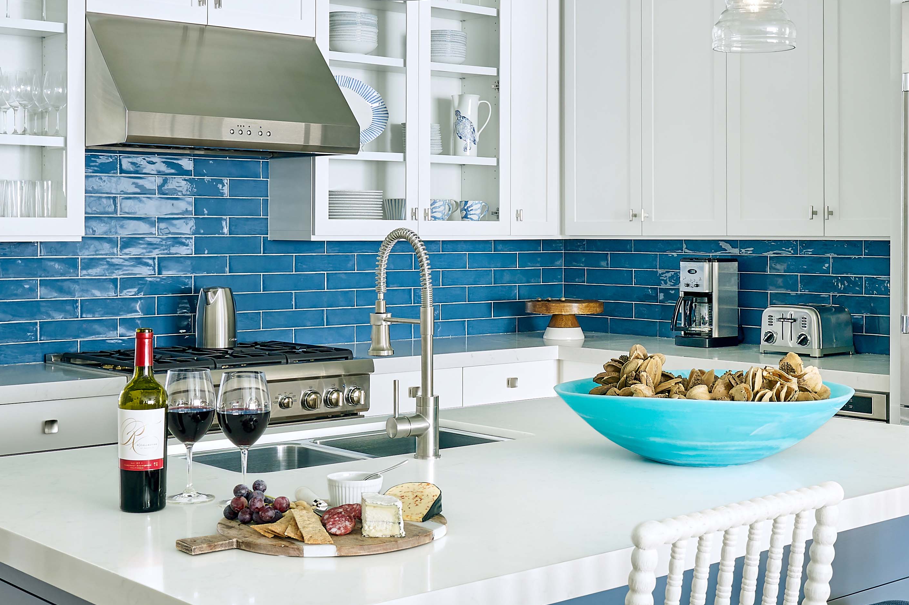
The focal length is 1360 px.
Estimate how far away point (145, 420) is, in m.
1.998
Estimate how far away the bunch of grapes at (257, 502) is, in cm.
187.4
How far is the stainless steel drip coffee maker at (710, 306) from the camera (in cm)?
532.0
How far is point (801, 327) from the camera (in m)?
4.879
